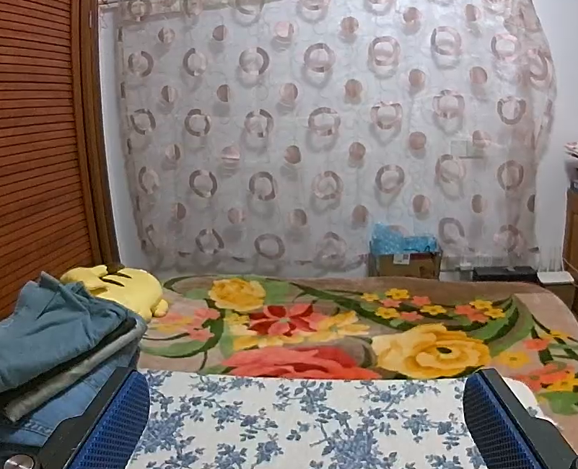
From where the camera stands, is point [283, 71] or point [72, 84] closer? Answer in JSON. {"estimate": "point [72, 84]"}
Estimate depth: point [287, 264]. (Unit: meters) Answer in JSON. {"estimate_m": 2.37}
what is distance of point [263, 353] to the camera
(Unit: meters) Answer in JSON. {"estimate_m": 1.14}
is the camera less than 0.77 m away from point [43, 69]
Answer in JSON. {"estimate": false}
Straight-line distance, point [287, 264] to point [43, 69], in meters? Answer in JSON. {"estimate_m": 1.57}
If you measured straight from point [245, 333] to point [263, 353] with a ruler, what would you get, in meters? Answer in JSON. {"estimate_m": 0.12}
